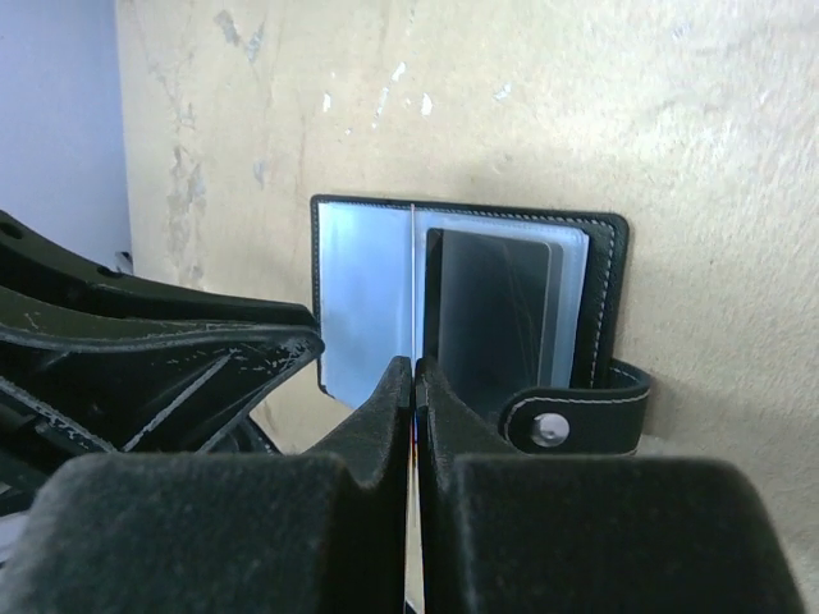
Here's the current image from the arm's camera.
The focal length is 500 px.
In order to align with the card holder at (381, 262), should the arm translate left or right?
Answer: Left!
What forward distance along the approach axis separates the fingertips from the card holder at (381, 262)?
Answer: 2.7 in ahead.
